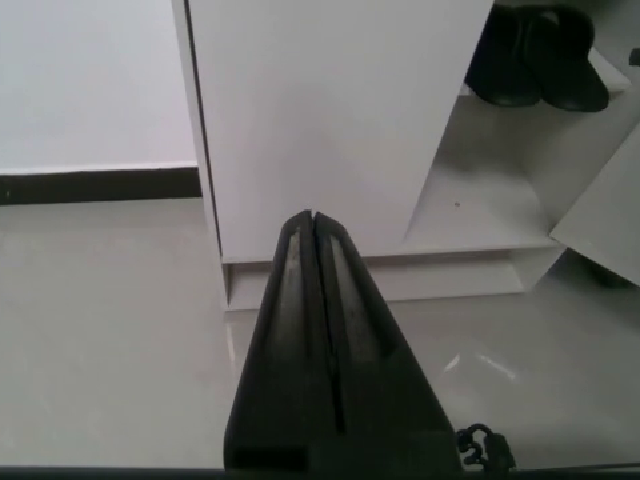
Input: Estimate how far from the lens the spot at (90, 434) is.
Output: ~46.2cm
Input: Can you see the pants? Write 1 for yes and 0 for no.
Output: 0
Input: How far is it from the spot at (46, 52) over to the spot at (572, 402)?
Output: ~75.5cm
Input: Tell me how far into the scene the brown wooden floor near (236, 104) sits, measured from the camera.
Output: Not in the image
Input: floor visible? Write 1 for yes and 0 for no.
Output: 1
